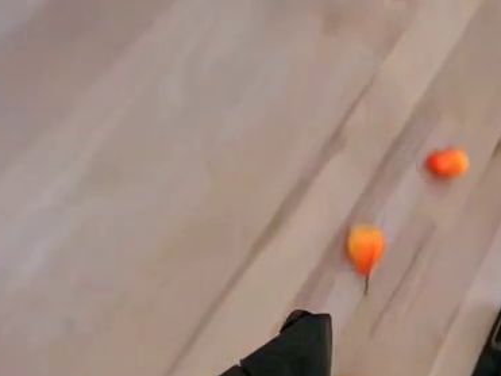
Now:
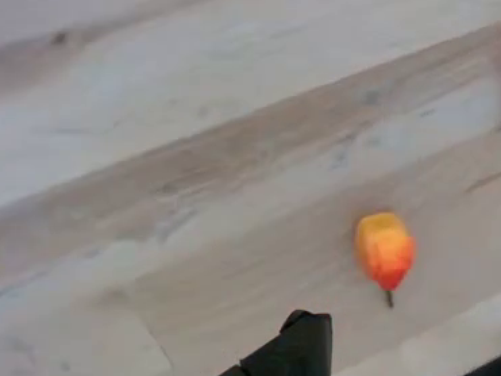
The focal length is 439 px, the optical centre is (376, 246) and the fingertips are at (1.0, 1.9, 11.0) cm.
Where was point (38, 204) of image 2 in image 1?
out of view
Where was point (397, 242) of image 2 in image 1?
out of view
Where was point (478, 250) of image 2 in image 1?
[401, 357]
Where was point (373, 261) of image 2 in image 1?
out of view
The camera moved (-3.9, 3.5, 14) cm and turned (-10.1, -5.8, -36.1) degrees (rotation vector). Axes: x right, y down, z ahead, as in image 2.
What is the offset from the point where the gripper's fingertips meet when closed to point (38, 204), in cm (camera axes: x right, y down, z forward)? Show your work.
In image 1: out of view, so can't triangulate
Estimated depth ≈ 16.5 cm
Right of the camera ≈ -12.9 cm
Down from the camera ≈ -1.6 cm
From the fingertips = (right, down, depth) - fingertips = (-12.9, -1.6, 16.5) - (1.0, 1.9, 11.0) = (-13.9, -3.5, 5.5) cm
Would the fingertips close on that exact spot? no
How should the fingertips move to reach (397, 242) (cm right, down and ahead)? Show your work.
In image 1: out of view, so can't triangulate
Estimated depth ≈ 19.7 cm
Right of the camera = (x - centre x) · depth / focal length = (397 - 376) · 19.7 / 439 = 0.9 cm
Down from the camera = (y - centre y) · depth / focal length = (242 - 246) · 19.7 / 439 = -0.2 cm
From the fingertips = (right, down, depth) - fingertips = (0.9, -0.2, 19.7) - (1.0, 1.9, 11.0) = (-0.1, -2.1, 8.7) cm
Would the fingertips close on that exact spot? no
